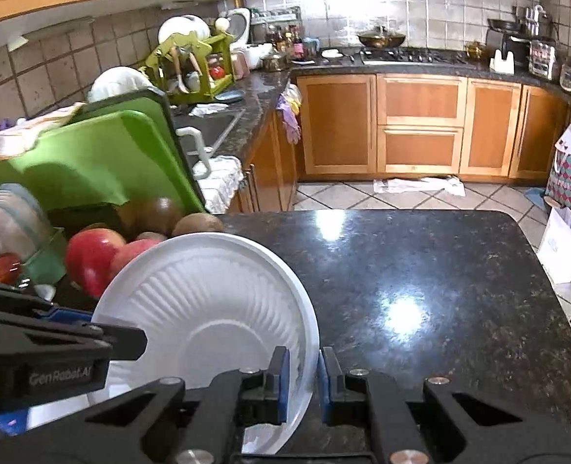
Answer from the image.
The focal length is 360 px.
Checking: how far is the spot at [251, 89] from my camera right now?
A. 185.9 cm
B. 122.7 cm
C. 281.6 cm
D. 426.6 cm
A
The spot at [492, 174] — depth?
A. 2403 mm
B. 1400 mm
A
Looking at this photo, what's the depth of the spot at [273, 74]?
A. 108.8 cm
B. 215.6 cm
B
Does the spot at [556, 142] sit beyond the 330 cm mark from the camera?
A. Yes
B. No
B
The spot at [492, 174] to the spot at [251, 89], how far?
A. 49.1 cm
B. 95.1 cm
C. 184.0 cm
C
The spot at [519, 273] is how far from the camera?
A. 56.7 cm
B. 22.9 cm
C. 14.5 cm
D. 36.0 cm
D
